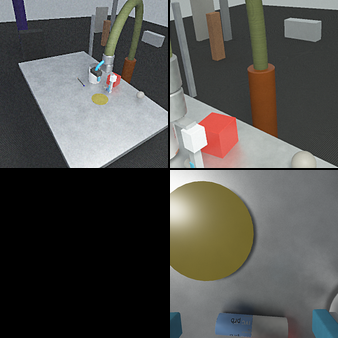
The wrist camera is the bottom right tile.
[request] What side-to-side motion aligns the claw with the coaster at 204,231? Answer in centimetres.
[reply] 4 cm left
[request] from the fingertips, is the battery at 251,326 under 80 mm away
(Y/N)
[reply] Y
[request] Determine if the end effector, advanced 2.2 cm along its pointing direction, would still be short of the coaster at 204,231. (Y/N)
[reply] Y
